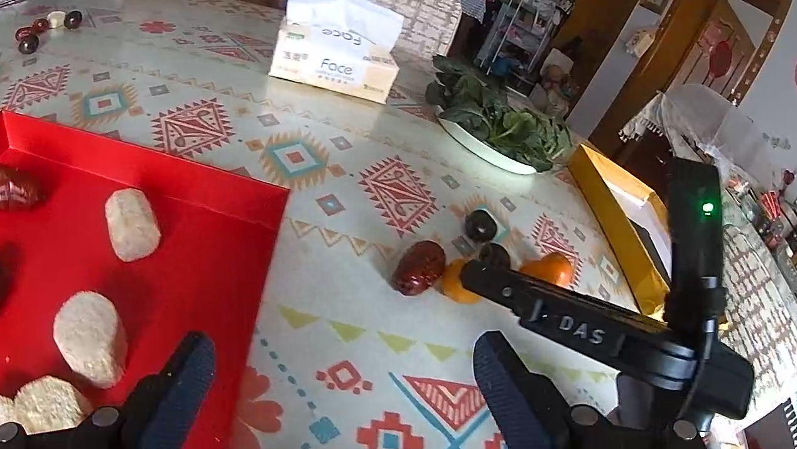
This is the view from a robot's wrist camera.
(1) Not the length, the width: how wide is the dark brown wrinkled fruit at pixel <417, 270>?
[A] 4.0 centimetres [B] 5.8 centimetres [C] 2.7 centimetres [D] 8.4 centimetres
Solution: C
(2) Which is further into the scene, the small orange at pixel <554, 267> or the yellow box at pixel <592, 171>?
[A] the yellow box [B] the small orange
Solution: A
(3) Estimate the camera's range to the dark brown wrinkled fruit at pixel <417, 270>.
[A] 36.7 centimetres [B] 56.8 centimetres [C] 23.7 centimetres
Solution: C
